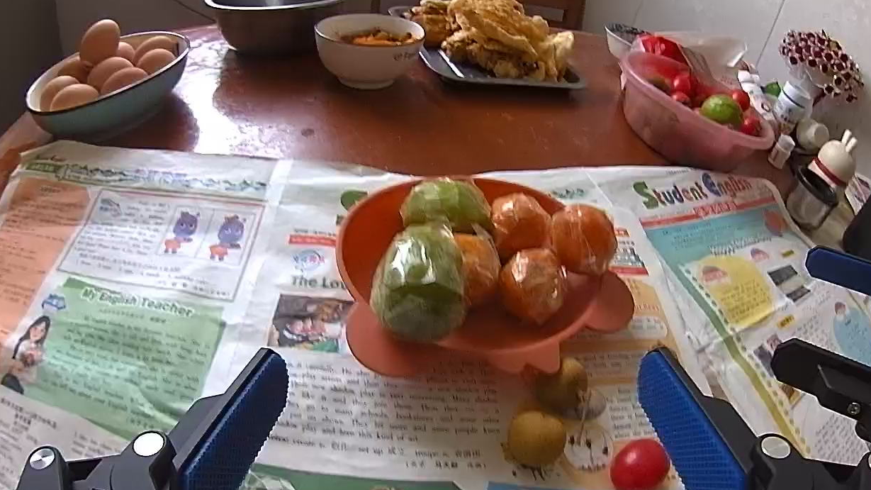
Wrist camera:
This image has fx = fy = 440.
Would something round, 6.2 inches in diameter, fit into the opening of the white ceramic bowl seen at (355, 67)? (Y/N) N
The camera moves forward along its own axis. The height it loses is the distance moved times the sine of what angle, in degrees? roughly 45 deg
